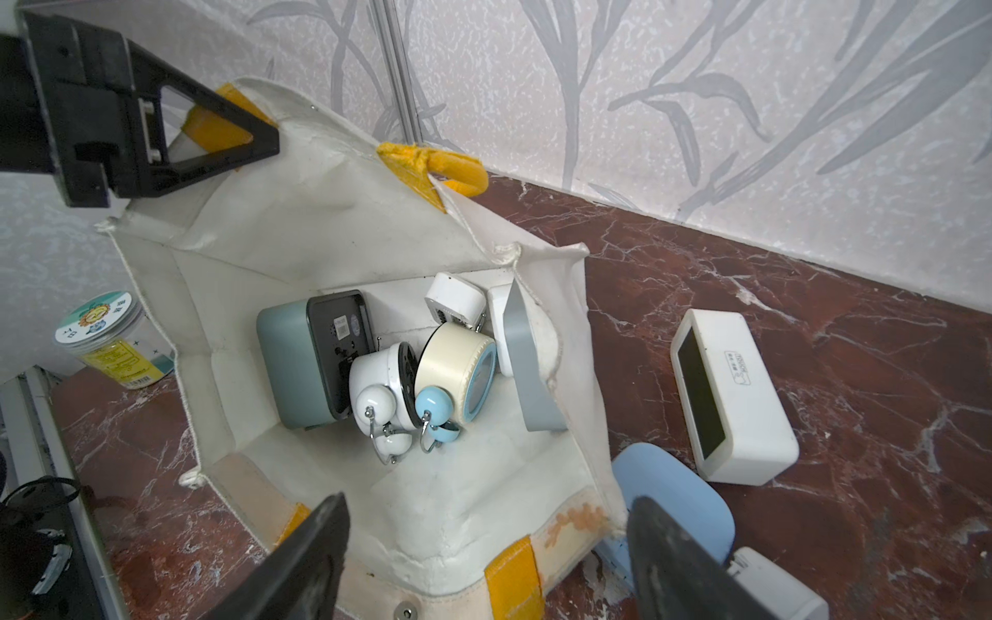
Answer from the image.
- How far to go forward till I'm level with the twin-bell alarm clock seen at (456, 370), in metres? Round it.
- 0.19 m
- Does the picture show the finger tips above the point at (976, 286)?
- No
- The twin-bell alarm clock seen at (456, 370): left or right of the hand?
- Left
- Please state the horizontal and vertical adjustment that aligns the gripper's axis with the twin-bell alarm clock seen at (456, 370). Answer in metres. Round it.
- 0.03 m to the left, 0.09 m down
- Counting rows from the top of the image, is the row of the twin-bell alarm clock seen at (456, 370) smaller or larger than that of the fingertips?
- Smaller
